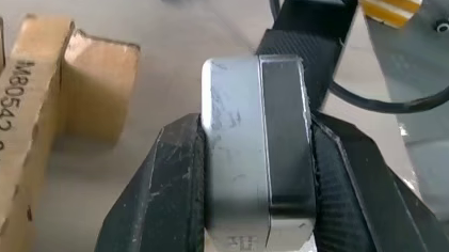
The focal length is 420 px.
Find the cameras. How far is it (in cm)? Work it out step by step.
Pixel: (255, 153)
Opposite edges: (253, 57), (262, 251)
Span in the image = √((262 - 253)² + (251 - 57)²) = 194 px
Physical span ≈ 4.1 cm
Depth = focal length × physical span / span in the image = 420 × 4.1 / 194 = 8.9 cm
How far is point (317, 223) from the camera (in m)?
0.080
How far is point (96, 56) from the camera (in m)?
0.140
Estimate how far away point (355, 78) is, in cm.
23.1
